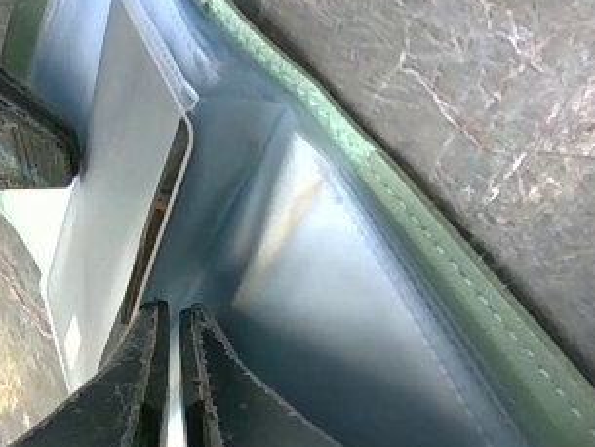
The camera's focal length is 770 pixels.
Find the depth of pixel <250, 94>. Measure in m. 0.128m from the camera.
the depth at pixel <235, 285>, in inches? Its depth is about 5.5in.
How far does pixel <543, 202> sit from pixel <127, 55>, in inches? I'd say 3.3in.
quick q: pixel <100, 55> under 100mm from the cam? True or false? False.
